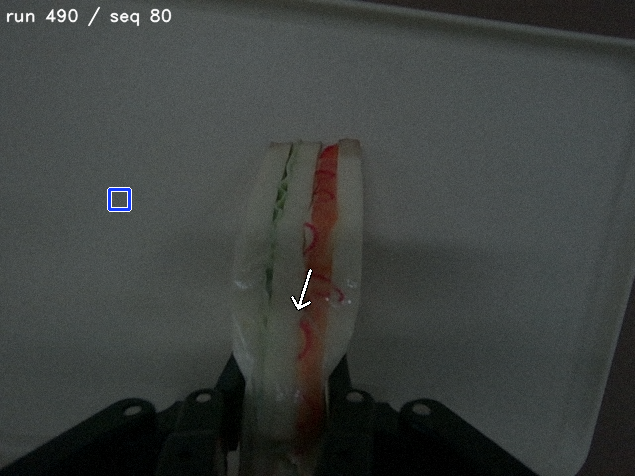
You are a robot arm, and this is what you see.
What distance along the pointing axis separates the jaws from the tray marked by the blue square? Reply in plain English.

Along the gripper's pointing direction, the tray marked by the blue square lies ahead of the fingertips by 4.8 centimeters.

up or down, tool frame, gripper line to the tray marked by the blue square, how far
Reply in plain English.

On the wrist cam picture, the tray marked by the blue square is away from where the fingers aim, vertically, by 6.8 centimeters up.

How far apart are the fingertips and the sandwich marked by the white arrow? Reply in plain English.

The gap between the jaw tips and the sandwich marked by the white arrow is about 4.2 centimeters.

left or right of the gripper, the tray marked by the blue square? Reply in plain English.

Relative to the gripper, the tray marked by the blue square is on the left.

